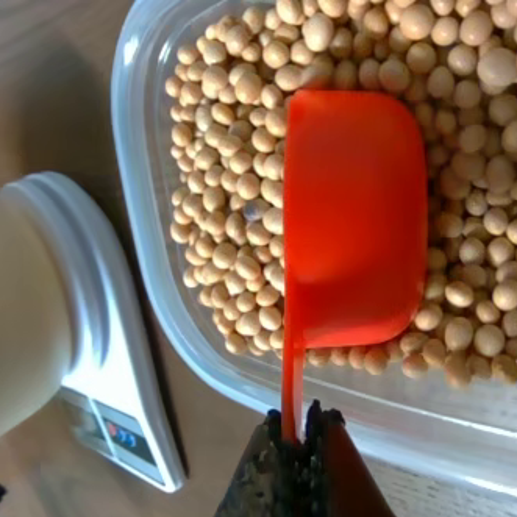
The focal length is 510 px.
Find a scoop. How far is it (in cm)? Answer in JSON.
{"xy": [355, 156], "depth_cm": 10.1}
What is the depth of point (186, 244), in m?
0.159
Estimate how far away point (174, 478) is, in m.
0.333
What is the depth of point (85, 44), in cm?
28.5
